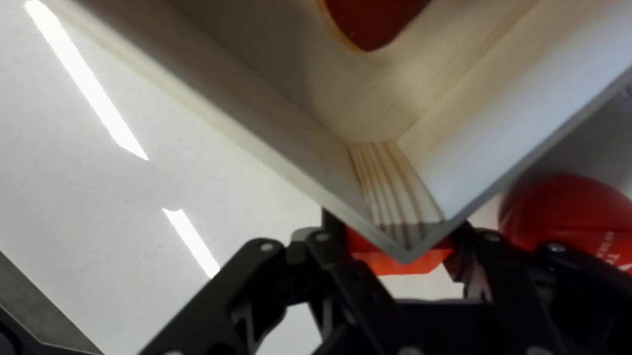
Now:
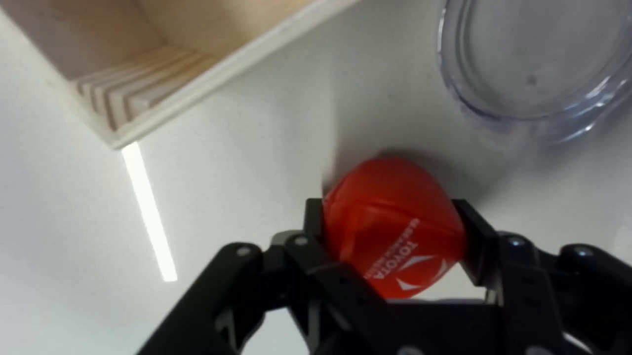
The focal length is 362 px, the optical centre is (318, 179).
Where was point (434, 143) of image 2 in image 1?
[600, 147]
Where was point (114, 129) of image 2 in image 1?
[409, 250]
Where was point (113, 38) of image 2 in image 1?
[342, 164]
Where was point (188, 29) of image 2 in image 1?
[365, 126]
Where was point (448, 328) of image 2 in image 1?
on the gripper
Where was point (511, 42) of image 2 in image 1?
out of view
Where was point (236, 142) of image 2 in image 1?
hidden
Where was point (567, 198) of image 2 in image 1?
out of view
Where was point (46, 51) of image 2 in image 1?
[352, 206]
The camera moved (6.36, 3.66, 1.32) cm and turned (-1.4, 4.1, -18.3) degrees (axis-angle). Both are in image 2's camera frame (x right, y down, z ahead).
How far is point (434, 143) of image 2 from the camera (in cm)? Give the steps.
Same point in image 1: (600, 147)
Lens distortion: small
Corrected for the turn = (600, 147) rotated by (1.4, -4.1, 18.3) degrees = (558, 222)
Shift in x = 558 - 434 = 124 px
Pixels from centre = 558 - 318 = 240 px
Depth = (focal length · move right - pixels from centre · move ahead) / shift = (362 · 6.36 - 240 · 1.32) / 124 = (2302.32 - 316.8) / 124 = 1985.52 / 124 = 16.0 cm
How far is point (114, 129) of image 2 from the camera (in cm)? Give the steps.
Same point in image 1: (409, 250)
Lens distortion: small
Corrected for the turn = (409, 250) rotated by (1.4, -4.1, 18.3) degrees = (357, 261)
Shift in x = 357 - 114 = 243 px
Pixels from centre = 357 - 318 = 39 px
Depth = (focal length · move right - pixels from centre · move ahead) / shift = (362 · 6.36 - 39 · 1.32) / 243 = (2302.32 - 51.48) / 243 = 2250.84 / 243 = 9.3 cm
